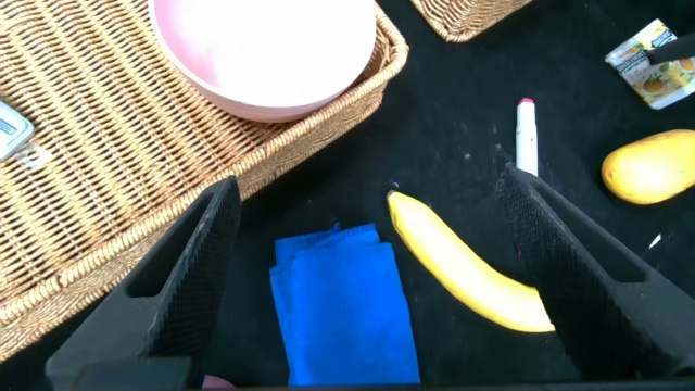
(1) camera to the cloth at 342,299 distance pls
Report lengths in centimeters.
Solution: Roughly 24cm from the viewpoint.
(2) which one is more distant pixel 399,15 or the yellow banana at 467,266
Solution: That would be pixel 399,15.
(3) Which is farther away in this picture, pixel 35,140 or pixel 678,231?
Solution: Pixel 678,231, it's more distant.
